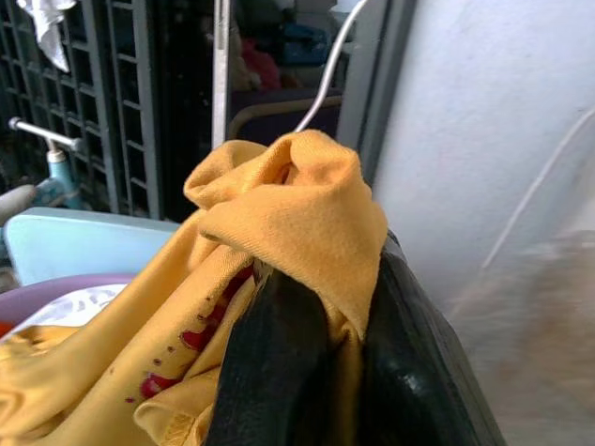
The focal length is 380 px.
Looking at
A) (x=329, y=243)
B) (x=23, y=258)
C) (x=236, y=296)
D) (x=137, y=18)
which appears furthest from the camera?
(x=137, y=18)

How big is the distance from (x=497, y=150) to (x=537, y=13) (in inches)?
8.42

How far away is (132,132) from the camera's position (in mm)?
1280

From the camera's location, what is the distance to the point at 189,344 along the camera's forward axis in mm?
93

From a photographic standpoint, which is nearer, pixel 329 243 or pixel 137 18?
pixel 329 243

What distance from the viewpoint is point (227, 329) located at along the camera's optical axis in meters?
0.093

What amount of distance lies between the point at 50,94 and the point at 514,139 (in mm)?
1598

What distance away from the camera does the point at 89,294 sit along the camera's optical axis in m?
0.445

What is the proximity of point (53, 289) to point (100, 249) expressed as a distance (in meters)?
0.069

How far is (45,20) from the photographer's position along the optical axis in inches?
47.22

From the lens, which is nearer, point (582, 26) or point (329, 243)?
point (329, 243)

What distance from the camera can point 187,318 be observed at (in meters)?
0.091

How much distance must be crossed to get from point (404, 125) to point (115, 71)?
3.096 feet

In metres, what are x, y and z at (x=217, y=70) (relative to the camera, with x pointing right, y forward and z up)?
(-0.239, 1.121, 0.453)

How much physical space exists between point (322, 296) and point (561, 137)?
70.5cm

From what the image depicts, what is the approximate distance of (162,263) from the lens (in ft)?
0.364

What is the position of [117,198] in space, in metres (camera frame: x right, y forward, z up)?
(-0.661, 1.391, 0.091)

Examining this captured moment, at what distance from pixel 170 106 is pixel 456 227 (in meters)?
0.919

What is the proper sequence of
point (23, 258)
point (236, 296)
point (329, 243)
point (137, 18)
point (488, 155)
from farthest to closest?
point (137, 18)
point (488, 155)
point (23, 258)
point (236, 296)
point (329, 243)

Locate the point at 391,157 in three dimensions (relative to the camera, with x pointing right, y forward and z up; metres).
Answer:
(0.197, 0.794, 0.138)

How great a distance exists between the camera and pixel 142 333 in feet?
0.324

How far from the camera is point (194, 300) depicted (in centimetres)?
9.0

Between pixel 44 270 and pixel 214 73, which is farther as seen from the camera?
pixel 214 73
